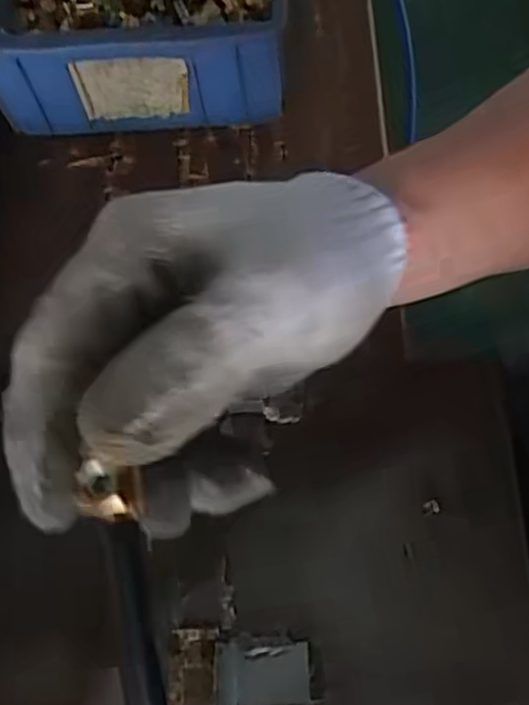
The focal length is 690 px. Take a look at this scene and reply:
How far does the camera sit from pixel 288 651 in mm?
313

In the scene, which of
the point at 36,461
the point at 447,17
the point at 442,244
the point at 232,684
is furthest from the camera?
the point at 447,17

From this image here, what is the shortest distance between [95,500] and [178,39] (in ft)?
1.041

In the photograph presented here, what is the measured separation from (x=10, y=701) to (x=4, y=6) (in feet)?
1.300

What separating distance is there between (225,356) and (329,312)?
1.40 inches

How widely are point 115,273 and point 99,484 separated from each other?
0.057m

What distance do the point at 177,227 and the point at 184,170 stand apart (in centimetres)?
28.9

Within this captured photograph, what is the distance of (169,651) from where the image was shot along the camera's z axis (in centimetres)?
31.9

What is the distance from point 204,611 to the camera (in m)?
0.327

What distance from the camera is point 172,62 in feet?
1.407

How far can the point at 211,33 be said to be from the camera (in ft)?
1.333

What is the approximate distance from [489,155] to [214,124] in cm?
25.0

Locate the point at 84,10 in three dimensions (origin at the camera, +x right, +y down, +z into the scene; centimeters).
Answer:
(-11.3, -21.6, 44.1)

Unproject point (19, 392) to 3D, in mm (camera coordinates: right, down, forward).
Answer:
(-62, 10, 180)

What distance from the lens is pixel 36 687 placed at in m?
0.318

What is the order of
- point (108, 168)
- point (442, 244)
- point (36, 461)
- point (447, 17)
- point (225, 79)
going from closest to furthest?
1. point (36, 461)
2. point (442, 244)
3. point (225, 79)
4. point (108, 168)
5. point (447, 17)

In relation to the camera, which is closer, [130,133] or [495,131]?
[495,131]

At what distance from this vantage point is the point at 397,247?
23.8 centimetres

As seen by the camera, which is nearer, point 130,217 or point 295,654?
point 130,217

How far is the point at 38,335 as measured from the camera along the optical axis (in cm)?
18.4

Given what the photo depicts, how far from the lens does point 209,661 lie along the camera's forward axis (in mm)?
316

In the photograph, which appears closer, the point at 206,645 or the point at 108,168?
the point at 206,645

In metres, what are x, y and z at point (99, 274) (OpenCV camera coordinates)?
(-0.045, -0.021, 0.191)
